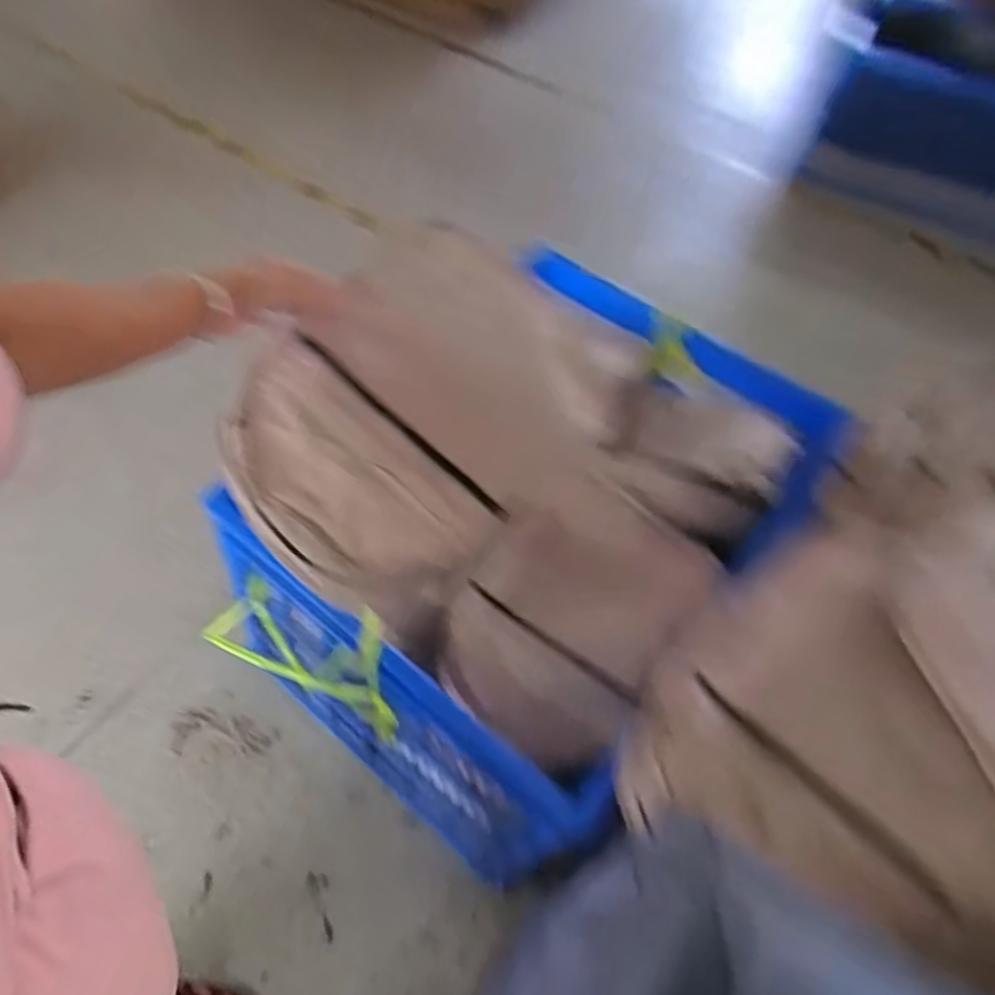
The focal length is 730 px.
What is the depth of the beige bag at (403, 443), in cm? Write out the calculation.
Edges: (528, 273), (291, 570)
Actual size ≈ 35.9 cm
Size in pixels = sqrt((528 - 291)^2 + (570 - 273)^2) = 380 px
Distance from the camera = focal length * actual size / size in pixels = 730 * 35.9 / 380 = 69.0 cm
